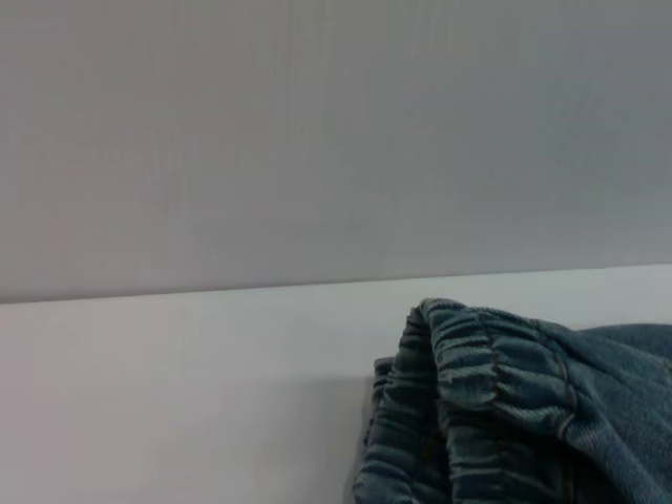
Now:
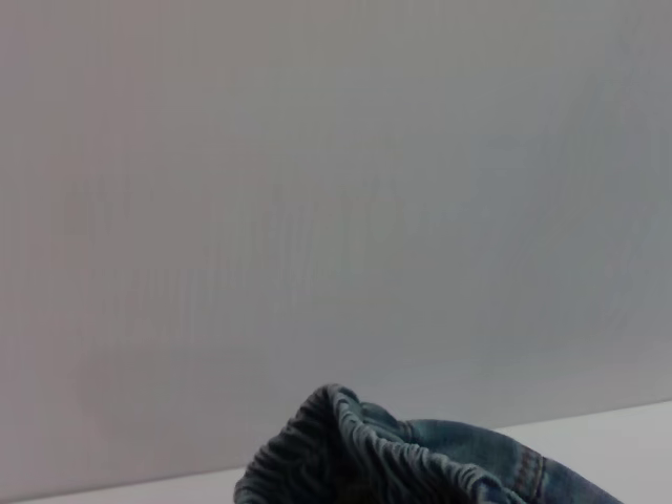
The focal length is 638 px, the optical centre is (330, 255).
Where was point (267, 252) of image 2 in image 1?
out of view
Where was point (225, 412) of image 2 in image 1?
[420, 196]
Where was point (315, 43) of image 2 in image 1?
out of view
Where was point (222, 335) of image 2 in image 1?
[432, 87]
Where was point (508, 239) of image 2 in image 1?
out of view
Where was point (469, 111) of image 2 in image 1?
out of view
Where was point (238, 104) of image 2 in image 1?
out of view
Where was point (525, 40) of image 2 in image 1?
out of view
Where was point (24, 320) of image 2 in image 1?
[198, 44]
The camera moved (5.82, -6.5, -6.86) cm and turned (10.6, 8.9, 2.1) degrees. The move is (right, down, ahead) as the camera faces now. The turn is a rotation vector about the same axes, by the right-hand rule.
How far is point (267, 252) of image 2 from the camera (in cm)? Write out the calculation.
In image 1: out of view, so can't triangulate
Estimated depth: about 33.6 cm
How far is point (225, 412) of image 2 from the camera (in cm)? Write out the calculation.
In image 1: (420, 196)
Lens distortion: small
With the camera's turn undone = (420, 196) rotated by (-10.6, -8.9, -2.1) degrees = (320, 313)
Disparity in y = 313 - 412 = -99 px
Pixels from centre = 313 - 255 = 58 px
Depth = (focal length * move down - pixels from centre * move ahead) / disparity = (638 * (-6.5) - 58 * (-6.86)) / (-99) = (-4147 - (-397.88)) / (-99) = -3749.12 / (-99) = 37.9 cm
